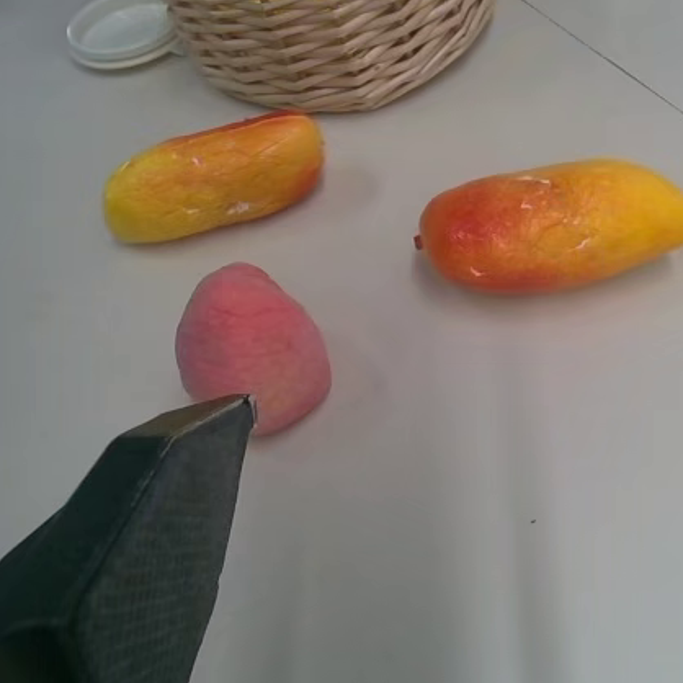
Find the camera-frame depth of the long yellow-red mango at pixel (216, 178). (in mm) 298 millimeters
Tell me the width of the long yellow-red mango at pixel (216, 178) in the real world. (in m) 0.04 meters
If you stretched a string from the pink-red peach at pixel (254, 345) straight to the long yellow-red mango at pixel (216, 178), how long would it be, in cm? 11 centimeters
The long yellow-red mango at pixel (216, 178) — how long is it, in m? 0.11 meters
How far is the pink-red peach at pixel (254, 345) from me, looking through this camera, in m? 0.24 meters
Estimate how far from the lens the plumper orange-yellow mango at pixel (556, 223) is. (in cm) 25 centimeters
